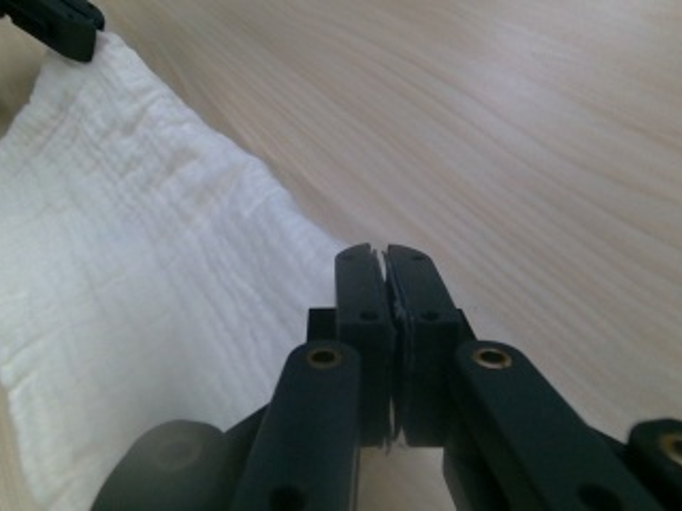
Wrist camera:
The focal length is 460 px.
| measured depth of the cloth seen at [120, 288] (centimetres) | 20.7 |
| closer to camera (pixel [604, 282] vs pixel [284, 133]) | pixel [604, 282] |
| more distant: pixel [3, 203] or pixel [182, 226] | pixel [3, 203] |
